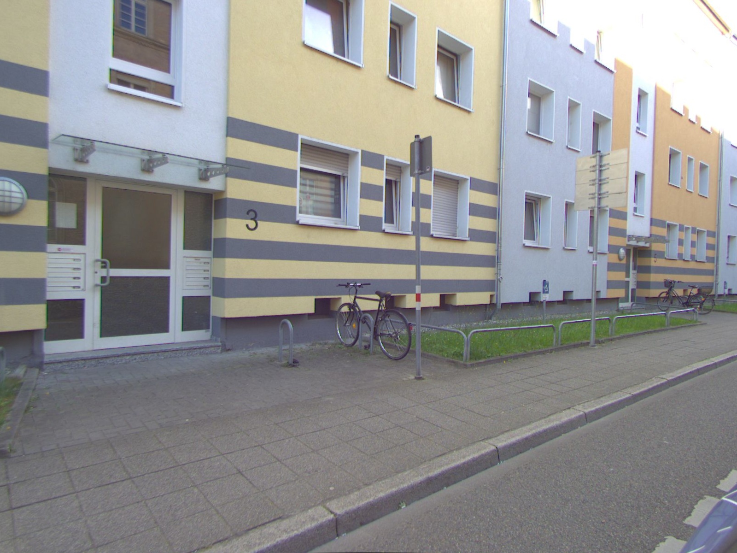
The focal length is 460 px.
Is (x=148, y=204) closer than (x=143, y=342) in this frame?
No

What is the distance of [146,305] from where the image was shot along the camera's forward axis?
628 centimetres

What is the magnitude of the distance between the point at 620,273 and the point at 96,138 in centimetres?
1501

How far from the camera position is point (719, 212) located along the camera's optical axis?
20.7m

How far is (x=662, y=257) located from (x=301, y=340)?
604 inches

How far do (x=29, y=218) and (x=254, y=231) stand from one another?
2.71 m

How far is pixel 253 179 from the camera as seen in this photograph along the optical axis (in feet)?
22.1

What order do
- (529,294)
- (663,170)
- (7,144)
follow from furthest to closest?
(663,170), (529,294), (7,144)

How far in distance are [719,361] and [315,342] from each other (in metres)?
6.80

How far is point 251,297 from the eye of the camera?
22.4 ft

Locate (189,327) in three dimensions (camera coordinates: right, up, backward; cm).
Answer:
(-260, -71, -663)

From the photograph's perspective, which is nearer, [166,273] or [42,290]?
[42,290]

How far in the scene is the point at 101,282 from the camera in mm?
5844

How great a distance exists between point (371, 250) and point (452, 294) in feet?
8.93

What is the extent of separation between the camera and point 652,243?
54.3 feet

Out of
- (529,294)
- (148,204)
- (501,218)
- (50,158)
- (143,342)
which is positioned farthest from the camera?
(529,294)

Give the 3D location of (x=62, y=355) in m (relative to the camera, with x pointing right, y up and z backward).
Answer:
(-3.68, -0.91, -5.51)

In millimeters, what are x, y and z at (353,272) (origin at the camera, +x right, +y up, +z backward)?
(-256, 64, -8071)

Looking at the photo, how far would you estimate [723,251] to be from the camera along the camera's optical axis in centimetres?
2102

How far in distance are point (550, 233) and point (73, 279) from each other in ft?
36.1

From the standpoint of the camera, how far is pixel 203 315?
6.84 m

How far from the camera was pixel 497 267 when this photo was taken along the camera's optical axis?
1096 cm
